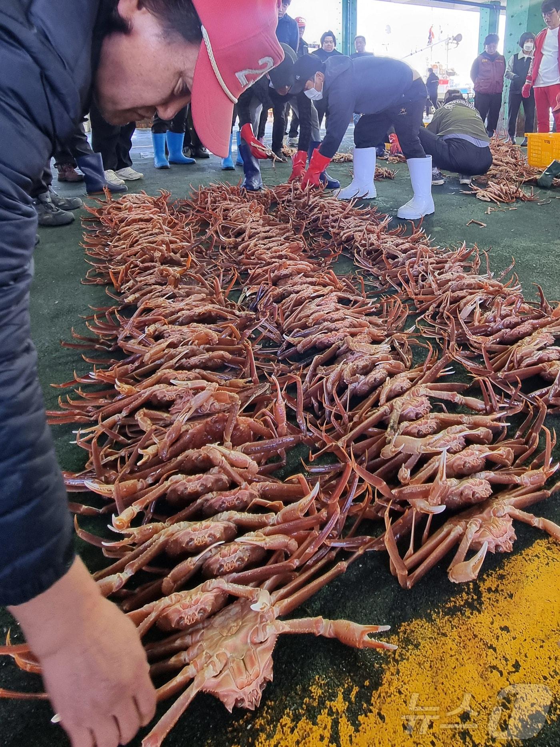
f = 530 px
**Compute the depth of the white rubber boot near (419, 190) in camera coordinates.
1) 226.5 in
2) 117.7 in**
2

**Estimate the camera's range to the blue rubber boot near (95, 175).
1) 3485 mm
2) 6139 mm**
1

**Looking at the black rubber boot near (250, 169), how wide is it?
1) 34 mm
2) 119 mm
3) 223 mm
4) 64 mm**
2

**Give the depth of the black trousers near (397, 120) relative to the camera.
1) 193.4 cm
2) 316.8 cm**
2

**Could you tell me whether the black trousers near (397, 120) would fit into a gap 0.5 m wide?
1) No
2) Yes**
2

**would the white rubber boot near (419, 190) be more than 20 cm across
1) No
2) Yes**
1

